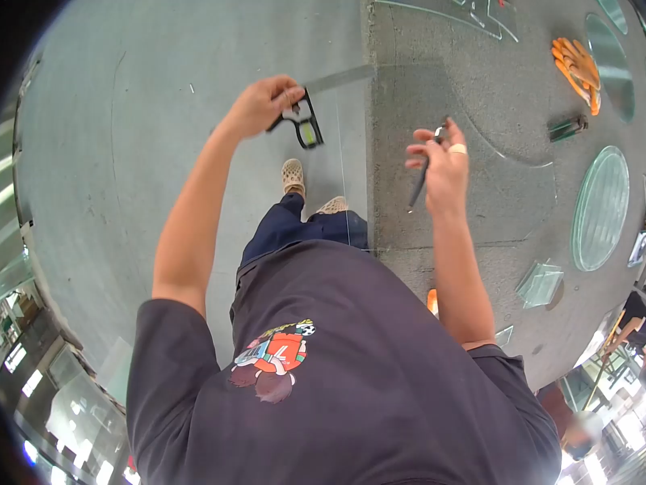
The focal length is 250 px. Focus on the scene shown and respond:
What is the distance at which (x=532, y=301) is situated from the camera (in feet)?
1.64

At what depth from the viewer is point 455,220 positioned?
0.981 feet

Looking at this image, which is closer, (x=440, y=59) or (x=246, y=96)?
(x=246, y=96)

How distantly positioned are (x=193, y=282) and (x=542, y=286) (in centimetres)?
79.1

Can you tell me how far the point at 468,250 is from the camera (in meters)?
0.31

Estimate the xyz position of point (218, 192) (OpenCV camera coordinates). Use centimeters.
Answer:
(-14.6, -6.9, 32.0)

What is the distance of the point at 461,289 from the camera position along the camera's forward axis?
0.31 meters

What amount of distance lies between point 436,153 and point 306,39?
1.08 meters

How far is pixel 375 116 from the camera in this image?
0.39 meters

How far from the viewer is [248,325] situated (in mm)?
316

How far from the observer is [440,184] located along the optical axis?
294mm

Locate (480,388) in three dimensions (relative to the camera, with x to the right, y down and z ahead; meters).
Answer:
(0.154, 0.148, 0.181)

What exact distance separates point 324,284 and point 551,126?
25.22 inches

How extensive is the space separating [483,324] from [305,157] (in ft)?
3.58

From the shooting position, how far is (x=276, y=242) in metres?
0.50

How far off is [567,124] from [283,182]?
3.835ft

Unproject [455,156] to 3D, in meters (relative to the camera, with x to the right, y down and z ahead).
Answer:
(0.183, -0.124, 0.300)

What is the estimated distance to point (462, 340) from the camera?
1.050 feet

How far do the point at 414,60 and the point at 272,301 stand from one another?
467 millimetres
